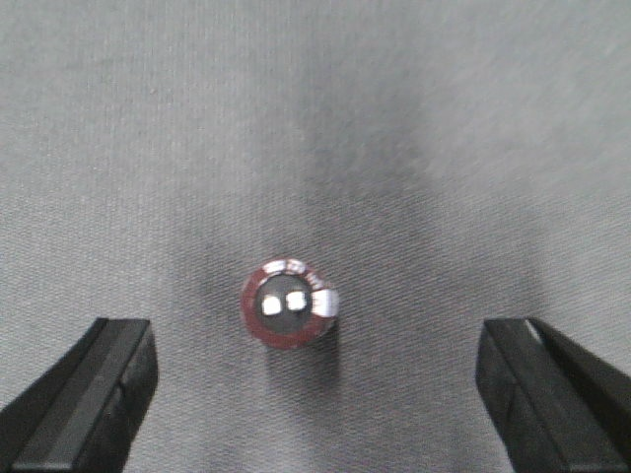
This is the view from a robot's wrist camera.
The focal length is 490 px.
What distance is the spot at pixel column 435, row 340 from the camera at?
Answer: 19.3 centimeters
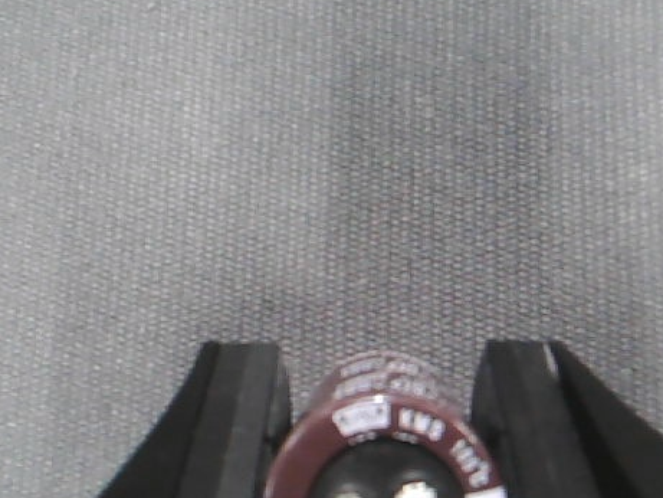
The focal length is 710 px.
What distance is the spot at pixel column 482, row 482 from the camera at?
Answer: 8.5 centimeters
